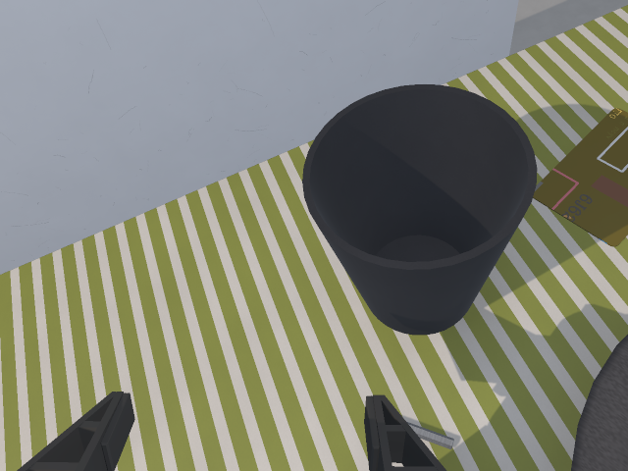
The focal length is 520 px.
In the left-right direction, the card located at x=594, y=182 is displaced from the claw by 18 centimetres to the right.
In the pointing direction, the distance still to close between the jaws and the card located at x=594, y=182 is 16 centimetres.
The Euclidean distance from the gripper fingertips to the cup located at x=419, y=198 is 16 centimetres.
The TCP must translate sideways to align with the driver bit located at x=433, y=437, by 7 centimetres to the right.
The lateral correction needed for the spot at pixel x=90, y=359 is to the left.
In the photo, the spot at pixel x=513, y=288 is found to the right of the gripper.
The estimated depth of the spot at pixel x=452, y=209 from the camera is 27 centimetres.
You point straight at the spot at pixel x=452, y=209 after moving 9 centimetres to the right and 1 centimetre up.
